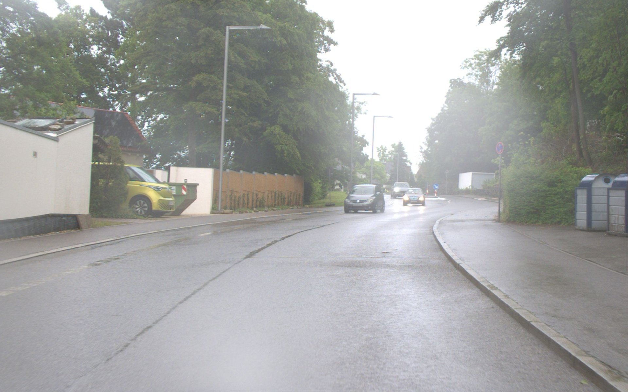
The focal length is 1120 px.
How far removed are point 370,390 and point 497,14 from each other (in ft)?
125

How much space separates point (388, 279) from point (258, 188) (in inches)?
1524

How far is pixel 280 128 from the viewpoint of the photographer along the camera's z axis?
64081 mm

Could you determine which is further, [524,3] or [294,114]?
[294,114]

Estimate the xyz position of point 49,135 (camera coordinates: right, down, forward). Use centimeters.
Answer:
(-602, -129, 2574)

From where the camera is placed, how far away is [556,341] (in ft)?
33.5

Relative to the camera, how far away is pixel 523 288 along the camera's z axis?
14.7 metres

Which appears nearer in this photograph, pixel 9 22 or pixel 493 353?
pixel 493 353

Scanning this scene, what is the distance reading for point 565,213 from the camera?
3760 cm

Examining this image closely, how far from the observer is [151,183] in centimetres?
3898

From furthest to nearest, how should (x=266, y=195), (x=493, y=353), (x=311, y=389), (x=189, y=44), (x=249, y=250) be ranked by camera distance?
(x=189, y=44) > (x=266, y=195) > (x=249, y=250) > (x=493, y=353) > (x=311, y=389)

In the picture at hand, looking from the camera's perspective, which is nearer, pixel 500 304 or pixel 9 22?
pixel 500 304

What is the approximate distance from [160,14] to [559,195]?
2978 cm

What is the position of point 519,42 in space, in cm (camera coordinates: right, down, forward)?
(795, -569, 4287)

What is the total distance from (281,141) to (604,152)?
77.2 ft

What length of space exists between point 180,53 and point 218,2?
5998 millimetres

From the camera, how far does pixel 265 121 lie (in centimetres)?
6078

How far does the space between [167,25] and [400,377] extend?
56.0 metres

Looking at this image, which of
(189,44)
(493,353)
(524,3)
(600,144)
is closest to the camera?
(493,353)

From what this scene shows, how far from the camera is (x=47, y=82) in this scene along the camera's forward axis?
49.6 m

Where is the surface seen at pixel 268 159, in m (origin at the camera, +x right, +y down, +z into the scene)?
(-2.70, -2.01, 68.98)

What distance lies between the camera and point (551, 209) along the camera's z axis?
38.2m

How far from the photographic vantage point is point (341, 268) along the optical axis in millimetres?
18594
